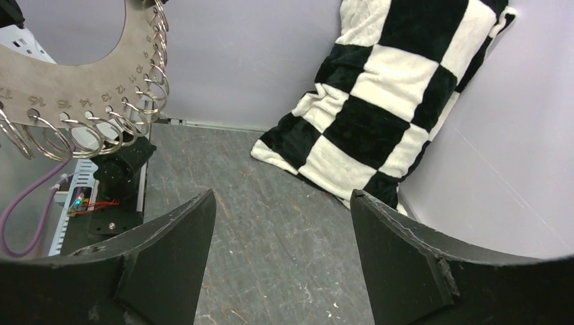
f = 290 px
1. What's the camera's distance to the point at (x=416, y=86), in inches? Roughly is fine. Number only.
26
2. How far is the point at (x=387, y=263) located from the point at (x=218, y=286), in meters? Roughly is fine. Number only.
0.48
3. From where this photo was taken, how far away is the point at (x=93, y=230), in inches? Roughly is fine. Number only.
20
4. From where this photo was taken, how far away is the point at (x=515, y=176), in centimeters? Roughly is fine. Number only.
64
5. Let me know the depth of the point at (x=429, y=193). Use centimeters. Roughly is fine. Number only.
83
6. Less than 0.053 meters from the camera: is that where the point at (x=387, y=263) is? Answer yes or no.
No
